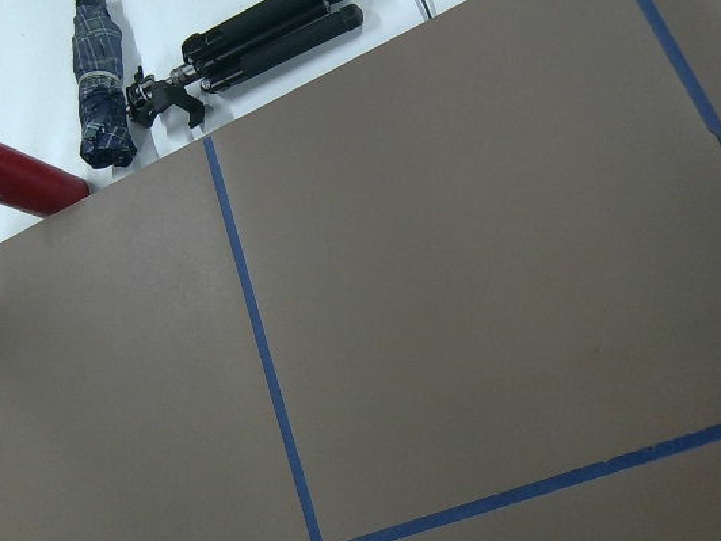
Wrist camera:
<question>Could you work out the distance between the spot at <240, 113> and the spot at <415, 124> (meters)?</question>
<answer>About 0.265 m.</answer>
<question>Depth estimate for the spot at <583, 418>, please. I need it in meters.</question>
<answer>About 0.458 m.</answer>
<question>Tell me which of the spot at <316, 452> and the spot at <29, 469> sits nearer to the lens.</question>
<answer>The spot at <316, 452>.</answer>
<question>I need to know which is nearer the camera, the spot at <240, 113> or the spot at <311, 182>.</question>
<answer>The spot at <311, 182>.</answer>
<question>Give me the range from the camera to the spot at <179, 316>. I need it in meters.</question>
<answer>About 0.593 m.</answer>
